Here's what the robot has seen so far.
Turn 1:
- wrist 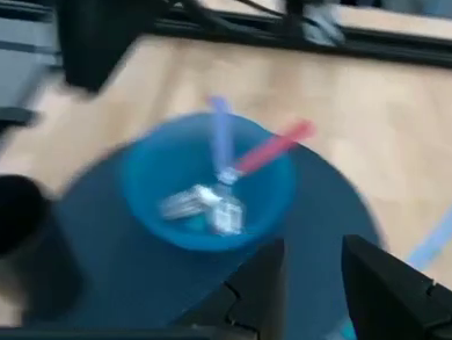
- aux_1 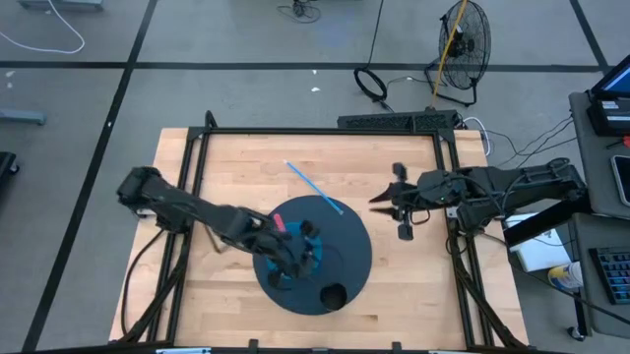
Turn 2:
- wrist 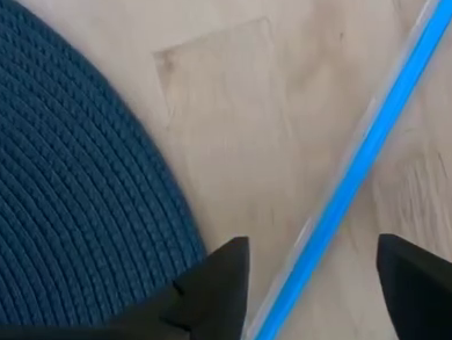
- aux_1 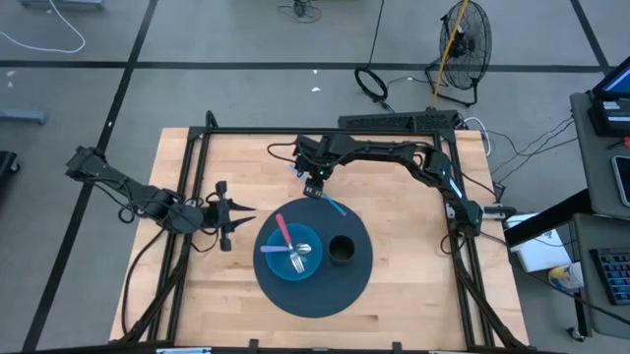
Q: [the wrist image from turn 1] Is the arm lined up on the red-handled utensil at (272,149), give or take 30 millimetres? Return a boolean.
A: False
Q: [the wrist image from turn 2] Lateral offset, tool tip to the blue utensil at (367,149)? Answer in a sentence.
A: Centering the tool tip on the blue utensil at (367,149) calls for a sideways translation of 23 millimetres to the right.
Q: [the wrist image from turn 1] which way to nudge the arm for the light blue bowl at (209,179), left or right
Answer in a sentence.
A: The lateral correction needed for the light blue bowl at (209,179) is to the left.
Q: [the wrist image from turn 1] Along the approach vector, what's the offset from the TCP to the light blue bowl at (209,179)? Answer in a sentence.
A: Measured along the approach axis, the fingertips are short of the light blue bowl at (209,179) by 329 millimetres.
